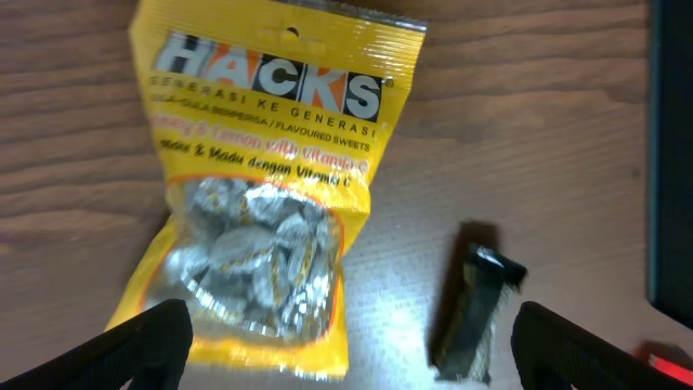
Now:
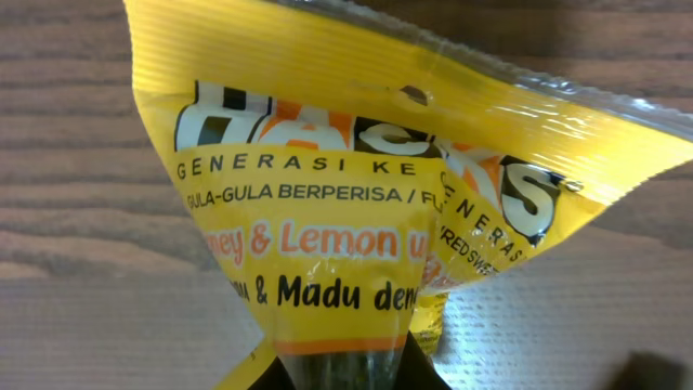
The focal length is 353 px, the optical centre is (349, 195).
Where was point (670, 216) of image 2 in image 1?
[454, 122]
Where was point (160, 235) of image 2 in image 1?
[105, 199]
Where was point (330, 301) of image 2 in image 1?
moved
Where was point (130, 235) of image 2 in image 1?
[81, 203]
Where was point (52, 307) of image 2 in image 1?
[20, 278]
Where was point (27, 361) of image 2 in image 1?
[1, 332]
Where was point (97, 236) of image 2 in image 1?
[53, 209]
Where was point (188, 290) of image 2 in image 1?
[134, 240]
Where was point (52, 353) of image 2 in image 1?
[24, 320]
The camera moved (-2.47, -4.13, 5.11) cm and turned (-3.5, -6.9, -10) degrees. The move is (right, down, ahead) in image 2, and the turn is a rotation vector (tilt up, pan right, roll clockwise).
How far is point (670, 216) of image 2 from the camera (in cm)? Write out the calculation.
In image 1: (454, 122)
Lens distortion: small
Without the rotation = (454, 122) rotated by (3.5, 6.9, 10) degrees = (518, 120)
Disparity in x = 518 - 670 = -152 px
Pixels from centre = 518 - 349 = 169 px
Depth = (focal length * move right - pixels from centre * move ahead) / disparity = (353 * (-2.47) - 169 * 5.11) / (-152) = (-871.91 - 863.59) / (-152) = -1735.5 / (-152) = 11.4 cm
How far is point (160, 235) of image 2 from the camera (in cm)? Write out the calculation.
In image 1: (105, 199)
Lens distortion: small
Without the rotation = (105, 199) rotated by (3.5, 6.9, 10) degrees = (167, 142)
Disparity in y = 142 - 235 = -93 px
Pixels from centre = 142 - 195 = -53 px
Depth = (focal length * move down - pixels from centre * move ahead) / disparity = (353 * (-4.13) - (-53) * 5.11) / (-93) = (-1457.89 - (-270.83)) / (-93) = -1187.06 / (-93) = 12.8 cm
